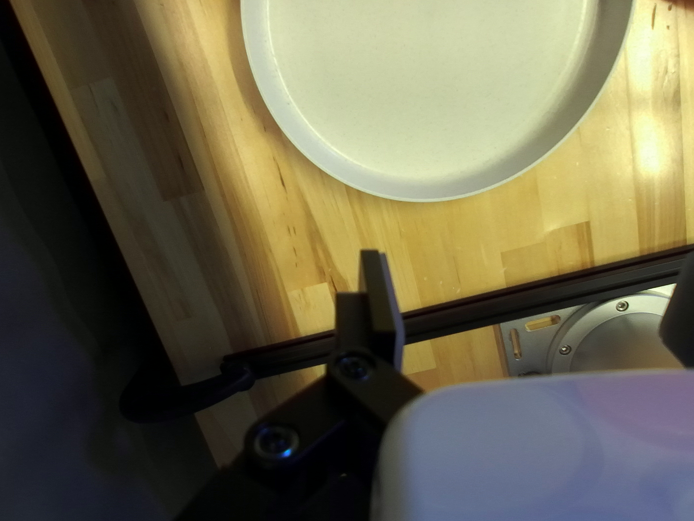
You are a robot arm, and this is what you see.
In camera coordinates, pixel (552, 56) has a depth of 36 cm.
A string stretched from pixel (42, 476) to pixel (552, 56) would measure 48 cm.
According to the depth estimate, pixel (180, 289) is 42 cm from the camera.
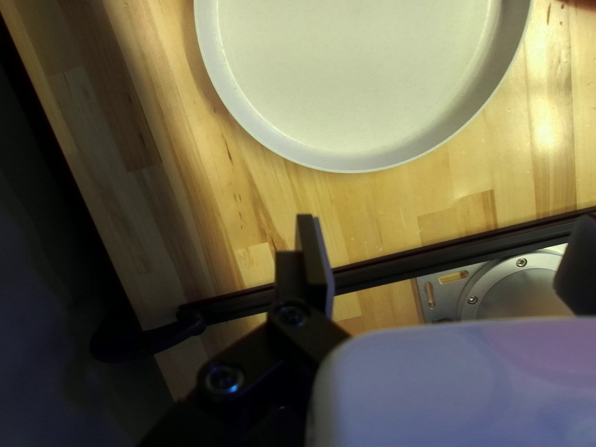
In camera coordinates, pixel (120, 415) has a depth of 49 cm.
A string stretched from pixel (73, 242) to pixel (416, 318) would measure 39 cm.
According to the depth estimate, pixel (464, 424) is 6 cm from the camera.
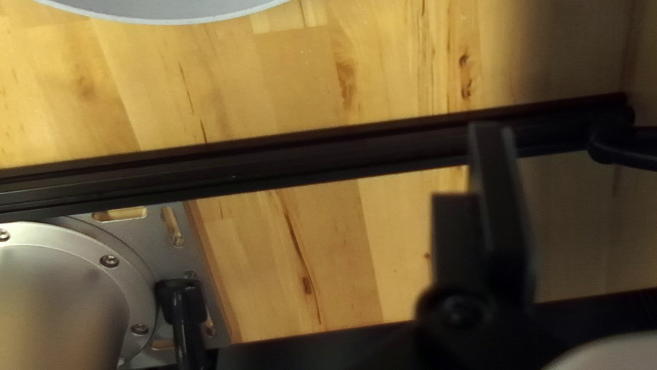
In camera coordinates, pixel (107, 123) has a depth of 41 cm.
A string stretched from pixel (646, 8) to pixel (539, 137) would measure 8 cm.
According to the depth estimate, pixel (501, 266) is 11 cm from the camera.
